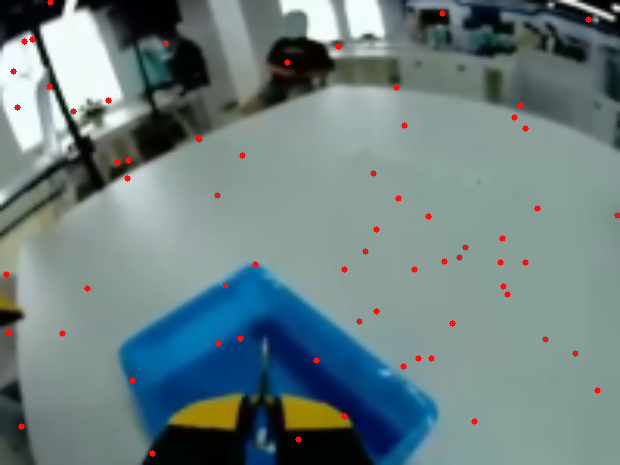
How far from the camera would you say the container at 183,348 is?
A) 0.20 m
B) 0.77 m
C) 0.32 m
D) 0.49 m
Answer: A
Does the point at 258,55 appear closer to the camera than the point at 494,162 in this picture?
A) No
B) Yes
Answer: A
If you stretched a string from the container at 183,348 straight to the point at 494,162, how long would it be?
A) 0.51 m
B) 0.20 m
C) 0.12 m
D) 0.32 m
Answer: A
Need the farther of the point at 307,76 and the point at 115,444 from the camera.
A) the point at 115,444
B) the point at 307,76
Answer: B
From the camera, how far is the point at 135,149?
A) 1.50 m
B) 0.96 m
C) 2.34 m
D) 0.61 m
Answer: C
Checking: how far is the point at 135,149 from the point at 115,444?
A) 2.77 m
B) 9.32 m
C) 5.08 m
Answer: A
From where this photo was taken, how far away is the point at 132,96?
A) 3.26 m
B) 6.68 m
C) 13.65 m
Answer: A
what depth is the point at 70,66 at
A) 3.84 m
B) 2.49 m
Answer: B
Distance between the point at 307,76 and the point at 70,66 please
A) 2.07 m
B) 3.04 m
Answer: B
